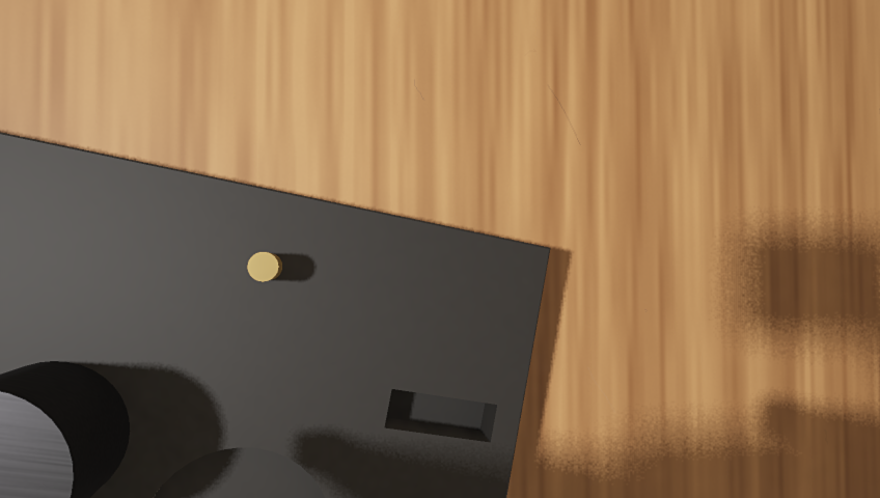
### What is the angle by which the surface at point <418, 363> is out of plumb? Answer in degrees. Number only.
90

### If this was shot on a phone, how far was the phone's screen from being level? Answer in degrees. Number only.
11

